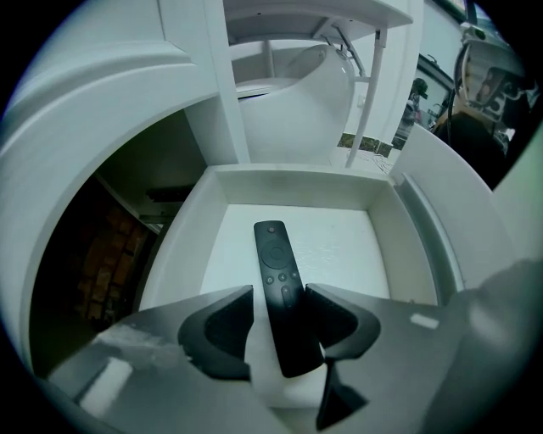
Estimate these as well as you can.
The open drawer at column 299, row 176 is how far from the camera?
It's roughly 13.7 cm from the lens.

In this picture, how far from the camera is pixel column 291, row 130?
38.7 cm.

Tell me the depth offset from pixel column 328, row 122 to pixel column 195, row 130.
Roughly -27.8 cm.

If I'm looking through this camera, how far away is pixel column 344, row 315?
Close to 5.7 cm.

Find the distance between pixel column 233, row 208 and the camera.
The camera is 17.7 cm from pixel column 233, row 208.

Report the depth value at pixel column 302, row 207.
About 17.0 cm from the camera.

